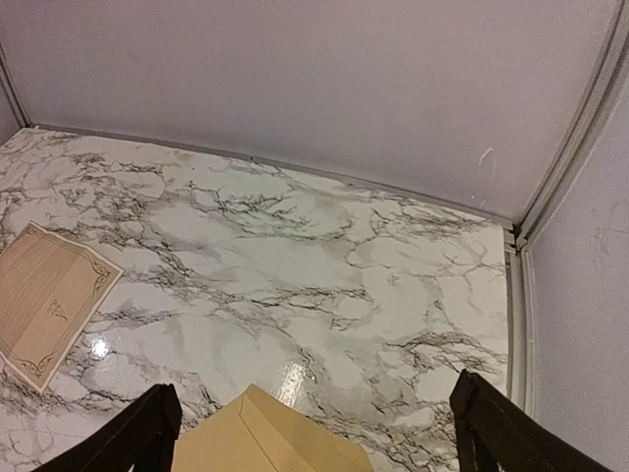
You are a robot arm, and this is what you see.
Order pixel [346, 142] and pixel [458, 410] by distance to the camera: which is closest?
That's pixel [458, 410].
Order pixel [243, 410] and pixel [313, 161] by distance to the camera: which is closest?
That's pixel [243, 410].
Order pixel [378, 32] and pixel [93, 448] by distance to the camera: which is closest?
That's pixel [93, 448].
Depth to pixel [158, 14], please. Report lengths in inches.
15.9 inches or so.
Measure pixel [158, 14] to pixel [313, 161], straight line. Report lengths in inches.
Somewhere around 13.3 inches.
